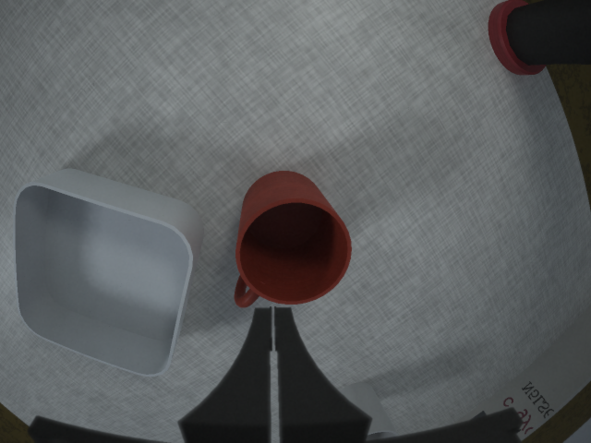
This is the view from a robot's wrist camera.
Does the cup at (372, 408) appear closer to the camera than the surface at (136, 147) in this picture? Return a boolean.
false

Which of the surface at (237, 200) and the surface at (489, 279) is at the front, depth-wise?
the surface at (237, 200)

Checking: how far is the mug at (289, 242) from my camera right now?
around 0.333 metres

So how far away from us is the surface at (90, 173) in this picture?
around 0.290 metres

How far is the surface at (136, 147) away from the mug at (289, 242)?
around 0.179 metres

